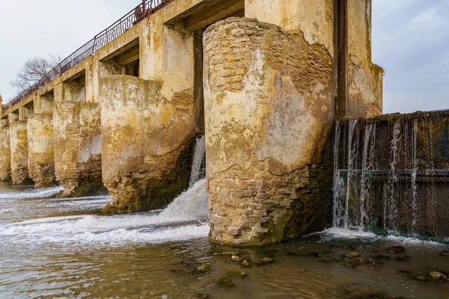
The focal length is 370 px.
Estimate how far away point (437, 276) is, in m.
4.06
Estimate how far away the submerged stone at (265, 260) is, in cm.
481.6
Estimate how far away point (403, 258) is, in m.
4.74
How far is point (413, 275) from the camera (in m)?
4.18
